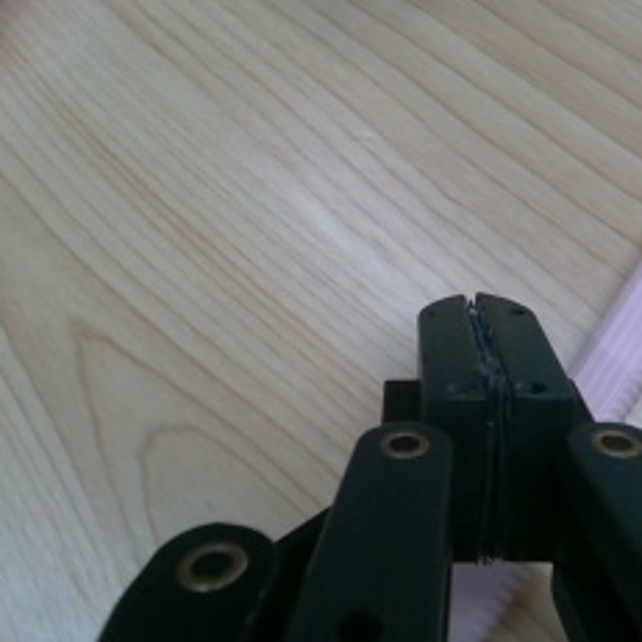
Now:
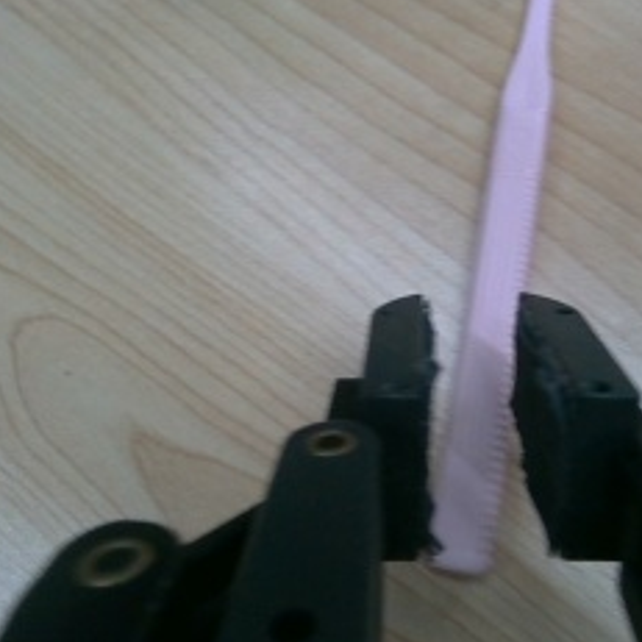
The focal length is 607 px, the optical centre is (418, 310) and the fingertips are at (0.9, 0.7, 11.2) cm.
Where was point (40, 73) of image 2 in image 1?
[181, 121]
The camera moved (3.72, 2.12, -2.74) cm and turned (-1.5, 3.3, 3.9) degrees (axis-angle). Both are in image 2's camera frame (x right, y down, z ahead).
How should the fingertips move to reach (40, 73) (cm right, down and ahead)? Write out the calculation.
In image 1: (181, 121)
Lens distortion: small
Corrected for the turn = (181, 121) rotated by (1.5, -3.3, -3.9) degrees = (124, 117)
Shift in x = 124 - 40 = 84 px
Pixels from centre = 124 - 418 = -294 px
Depth = (focal length · move right - pixels from centre · move ahead) / shift = (607 · 3.72 - (-294) · (-2.74)) / 84 = (2258.04 - 805.56) / 84 = 1452.48 / 84 = 17.3 cm
Right of the camera = (x - centre x) · depth / focal length = (40 - 418) · 17.3 / 607 = -10.8 cm
Down from the camera = (y - centre y) · depth / focal length = (73 - 310) · 17.3 / 607 = -6.8 cm
From the fingertips = (right, down, depth) - fingertips = (-10.8, -6.8, 17.3) - (0.9, 0.7, 11.2) = (-11.7, -7.5, 6.1) cm
Is that point where the fingertips would close? no
